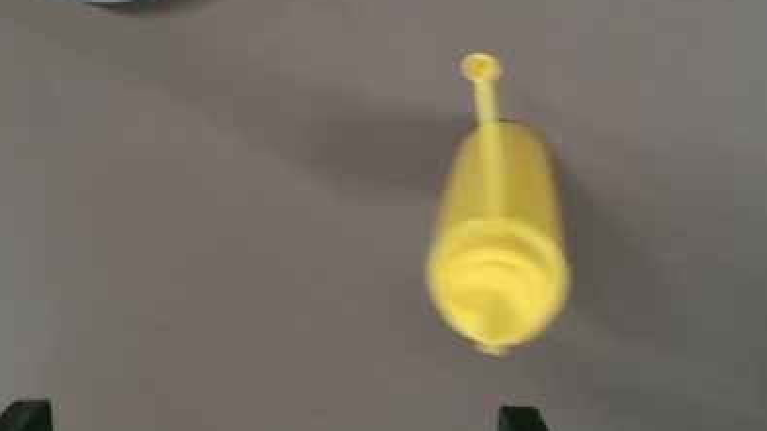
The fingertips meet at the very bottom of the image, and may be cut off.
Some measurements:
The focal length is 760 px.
Operator: What forward advance puts the fingertips level with the yellow squeeze bottle (cm)?
Robot: 9.6
Operator: hand lined up w/ the yellow squeeze bottle to within 4 cm?
Robot: no
